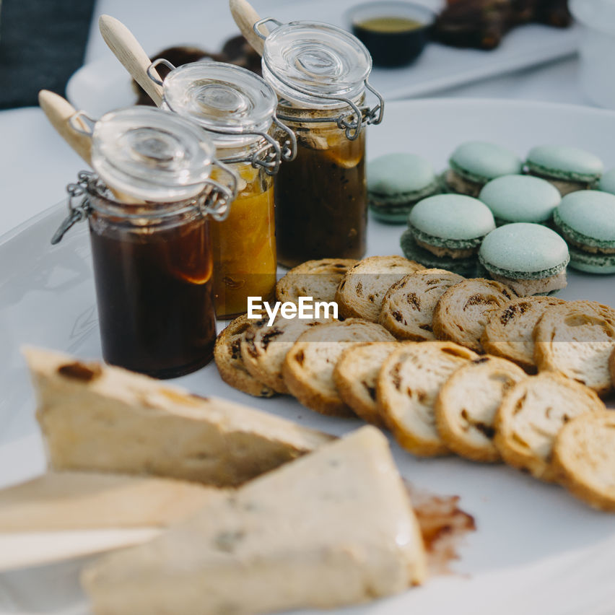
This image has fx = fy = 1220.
A gripper closing on the glass jar lid near (151,154) needs an opening of about 0.05 m.
The real-world distance between the raisin bread slice near (611,460) and the glass jar lid near (151,154) is approximately 0.21 m.
The z-distance from the camera to the glass jar with hinged lid near (152,237) is 0.47 m.
In this image, the depth of the wooden spoon in jar near (72,135) is roughly 0.47 m.
The z-distance from the camera to the glass jar lid near (151,154) is 0.45 m.
The glass jar with hinged lid near (152,237) and the wedge of cheese near (154,426) sit about 0.08 m from each other.
